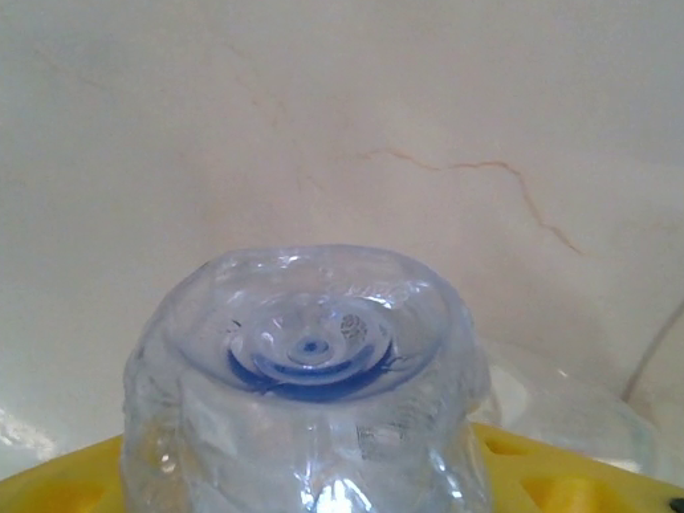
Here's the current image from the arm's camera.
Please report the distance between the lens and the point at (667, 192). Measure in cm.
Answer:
about 26.3 cm
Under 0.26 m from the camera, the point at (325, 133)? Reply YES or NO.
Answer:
YES
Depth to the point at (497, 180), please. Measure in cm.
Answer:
about 21.0 cm
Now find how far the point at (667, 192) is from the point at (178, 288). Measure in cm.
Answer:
about 23.8 cm
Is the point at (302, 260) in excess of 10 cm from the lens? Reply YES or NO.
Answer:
YES
